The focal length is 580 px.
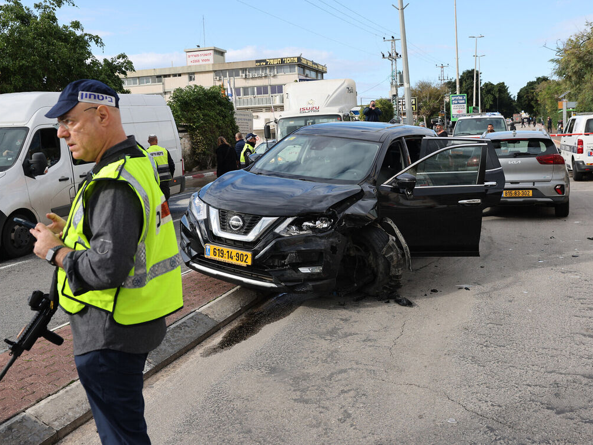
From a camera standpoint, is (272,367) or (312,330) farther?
(312,330)

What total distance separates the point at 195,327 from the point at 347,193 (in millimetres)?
2007

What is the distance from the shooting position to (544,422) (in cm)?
339

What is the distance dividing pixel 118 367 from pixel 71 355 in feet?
8.56

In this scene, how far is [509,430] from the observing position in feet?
10.9

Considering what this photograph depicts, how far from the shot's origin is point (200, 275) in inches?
279

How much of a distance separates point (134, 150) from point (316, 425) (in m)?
2.07

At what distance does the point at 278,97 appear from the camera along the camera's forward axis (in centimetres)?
2430

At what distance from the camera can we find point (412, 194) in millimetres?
6488

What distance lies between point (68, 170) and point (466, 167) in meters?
6.49

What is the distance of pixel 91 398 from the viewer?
2.31 metres

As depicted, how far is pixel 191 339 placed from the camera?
5.02m

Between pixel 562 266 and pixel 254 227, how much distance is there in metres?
4.18

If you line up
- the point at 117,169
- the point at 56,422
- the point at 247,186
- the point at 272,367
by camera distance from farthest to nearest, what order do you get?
the point at 247,186
the point at 272,367
the point at 56,422
the point at 117,169

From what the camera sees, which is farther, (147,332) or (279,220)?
(279,220)

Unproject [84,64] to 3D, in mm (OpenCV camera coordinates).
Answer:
(-7429, -5560, 20814)

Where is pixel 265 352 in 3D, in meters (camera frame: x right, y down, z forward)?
(-0.25, 1.06, 4.76)

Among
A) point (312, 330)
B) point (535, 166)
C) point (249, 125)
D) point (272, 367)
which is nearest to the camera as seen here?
point (272, 367)

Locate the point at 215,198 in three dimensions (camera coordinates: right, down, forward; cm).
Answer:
(-82, -25, 598)

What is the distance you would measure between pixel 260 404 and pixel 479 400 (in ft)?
4.69

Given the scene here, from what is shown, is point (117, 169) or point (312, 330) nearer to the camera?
point (117, 169)

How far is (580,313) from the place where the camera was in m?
5.40

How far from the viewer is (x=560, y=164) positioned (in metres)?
10.5
